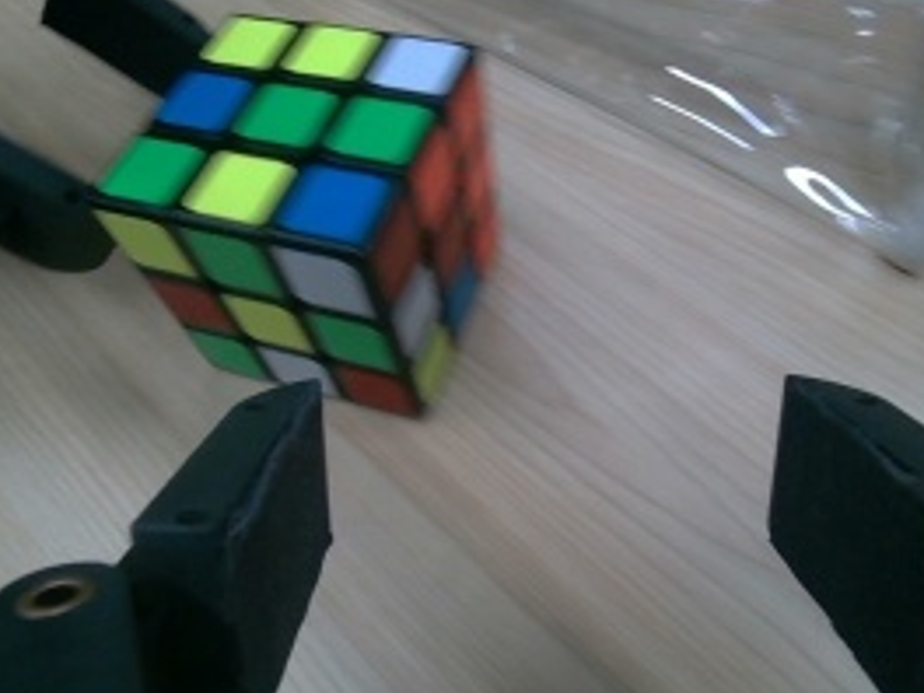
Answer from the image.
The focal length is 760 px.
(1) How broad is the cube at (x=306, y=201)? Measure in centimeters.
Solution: 8.0
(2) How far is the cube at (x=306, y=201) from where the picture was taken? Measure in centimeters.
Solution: 13.0
